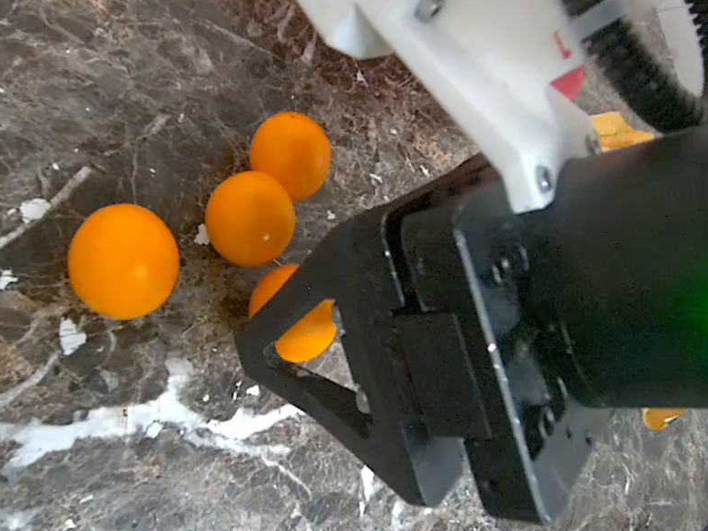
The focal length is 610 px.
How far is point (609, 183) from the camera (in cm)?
12.9
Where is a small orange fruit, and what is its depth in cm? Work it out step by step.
Location: (124, 246)
Endpoints: (68, 262), (178, 262)
Size in the image = 178 - 68 = 110 px
Physical size: about 3.2 cm
Depth = focal length * physical size / size in the image = 610 * 3.2 / 110 = 17.7 cm
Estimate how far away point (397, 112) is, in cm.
32.3
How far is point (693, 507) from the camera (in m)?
0.42
